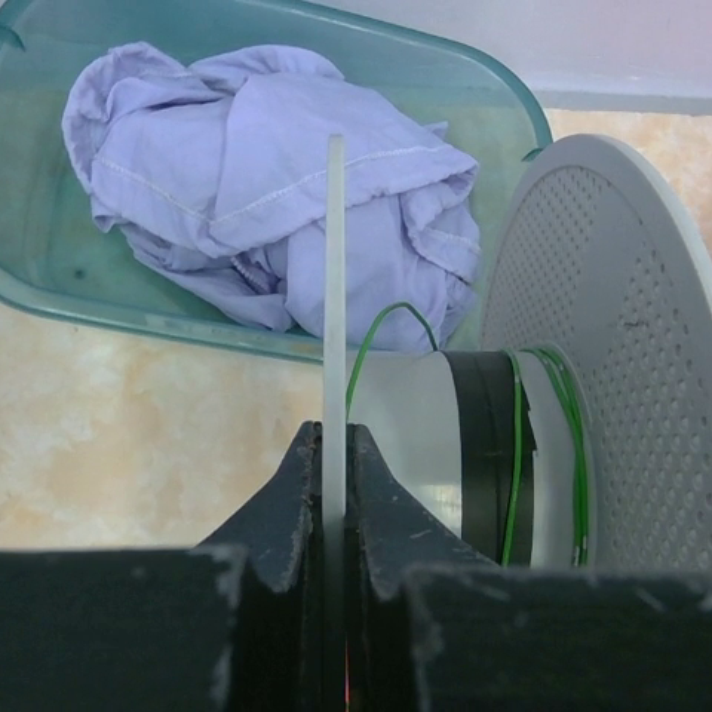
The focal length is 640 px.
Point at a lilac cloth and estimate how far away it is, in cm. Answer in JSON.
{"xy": [193, 140], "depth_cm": 38.5}
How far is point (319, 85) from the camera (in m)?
0.432
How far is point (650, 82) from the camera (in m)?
0.596
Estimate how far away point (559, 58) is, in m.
0.559
